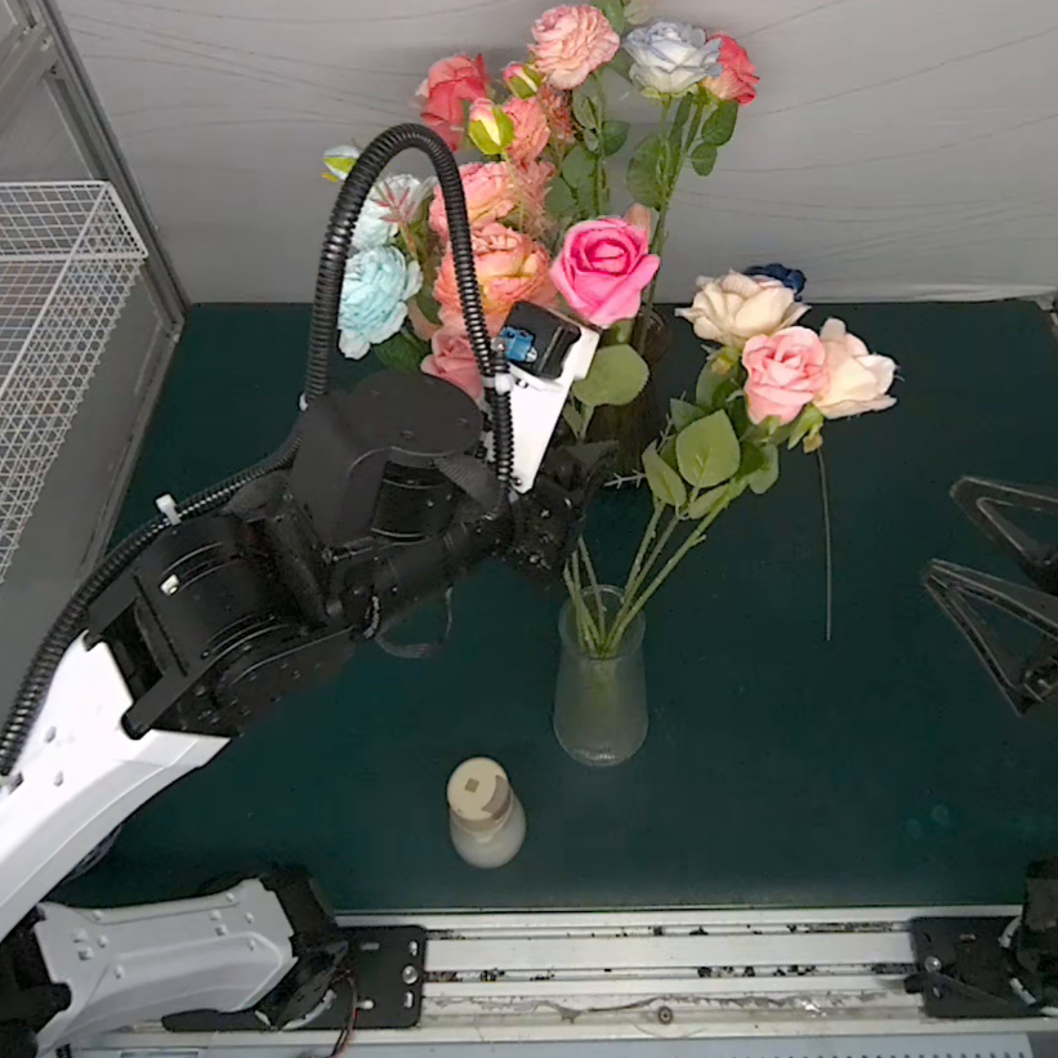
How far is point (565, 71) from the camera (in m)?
0.774
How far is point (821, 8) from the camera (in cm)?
95.8
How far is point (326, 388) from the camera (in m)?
0.392
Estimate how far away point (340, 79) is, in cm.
103.7
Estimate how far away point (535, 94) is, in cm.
79.0
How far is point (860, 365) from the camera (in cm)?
60.7
